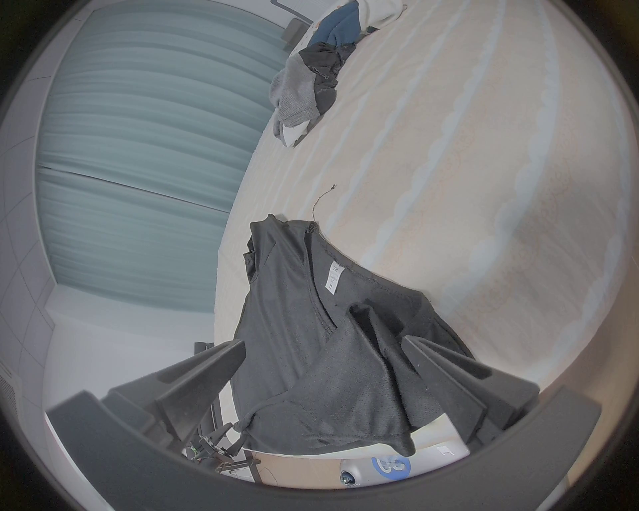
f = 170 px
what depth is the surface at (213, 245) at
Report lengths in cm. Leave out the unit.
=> 170.8
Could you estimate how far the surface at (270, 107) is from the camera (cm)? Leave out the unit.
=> 113.7
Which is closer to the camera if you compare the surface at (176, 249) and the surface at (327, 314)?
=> surface at (327, 314)
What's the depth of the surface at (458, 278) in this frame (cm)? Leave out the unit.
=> 9.4
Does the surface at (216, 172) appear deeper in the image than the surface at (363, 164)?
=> yes
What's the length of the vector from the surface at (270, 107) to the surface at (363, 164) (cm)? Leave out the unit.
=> 154.2
